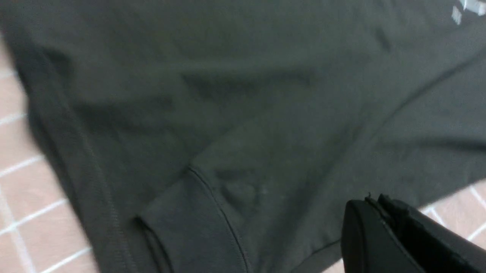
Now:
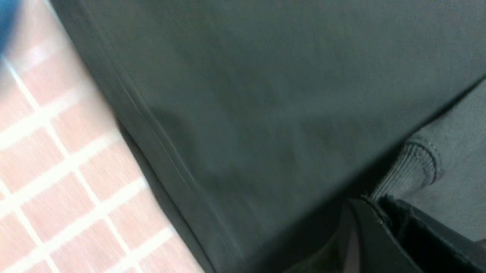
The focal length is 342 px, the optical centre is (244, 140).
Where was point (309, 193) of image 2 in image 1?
[180, 134]
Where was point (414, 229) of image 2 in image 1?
on the gripper
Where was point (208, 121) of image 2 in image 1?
[95, 60]
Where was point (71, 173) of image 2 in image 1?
out of view
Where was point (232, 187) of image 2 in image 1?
[106, 119]
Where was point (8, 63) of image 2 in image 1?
out of view
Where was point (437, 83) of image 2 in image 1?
[307, 61]
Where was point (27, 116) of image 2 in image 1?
out of view
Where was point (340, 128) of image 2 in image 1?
[217, 84]
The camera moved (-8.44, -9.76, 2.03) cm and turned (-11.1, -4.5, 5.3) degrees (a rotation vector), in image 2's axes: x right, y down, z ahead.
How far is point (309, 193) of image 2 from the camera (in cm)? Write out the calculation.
Same point in image 1: (180, 134)
Lens distortion: small
With the camera's turn undone = (180, 134) rotated by (11.1, 4.5, -5.3) degrees = (203, 72)
Disparity in y = 72 - 193 = -121 px
Pixels from centre = 72 - 140 = -68 px
Depth = (focal length · move down - pixels from centre · move ahead) / disparity = (342 · (-9.76) - (-68) · 2.03) / (-121) = (-3337.92 - (-138.04)) / (-121) = -3199.88 / (-121) = 26.4 cm
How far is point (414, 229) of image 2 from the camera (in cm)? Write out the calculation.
Same point in image 1: it moves with the camera, so can't triangulate
Depth ≈ 9.7 cm
